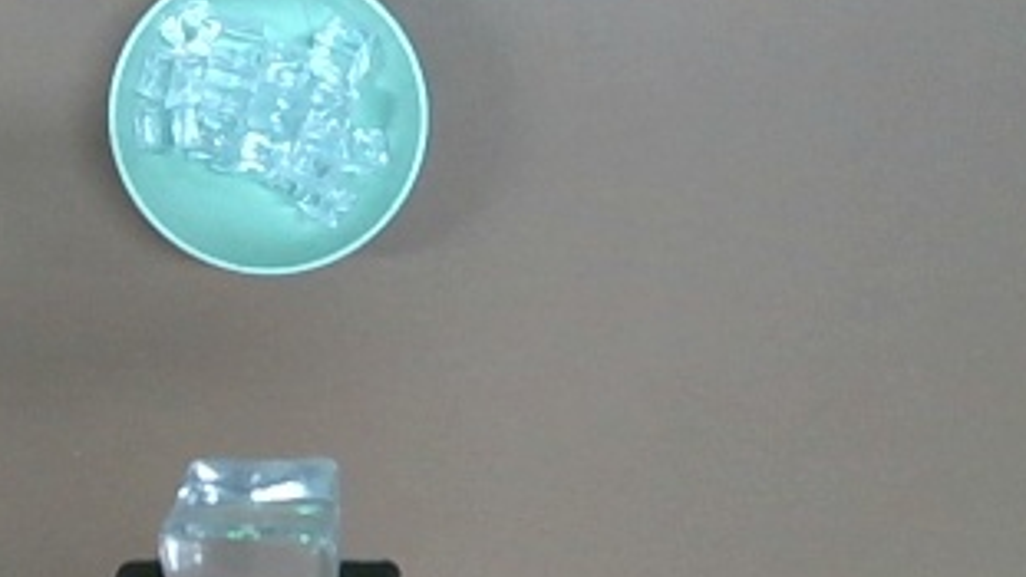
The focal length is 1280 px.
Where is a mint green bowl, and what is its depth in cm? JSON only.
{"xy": [225, 219], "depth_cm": 57.0}
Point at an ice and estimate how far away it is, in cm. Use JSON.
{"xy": [249, 542], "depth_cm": 15.8}
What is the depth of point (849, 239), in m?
0.603
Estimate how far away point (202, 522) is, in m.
0.165
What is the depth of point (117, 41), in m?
0.582
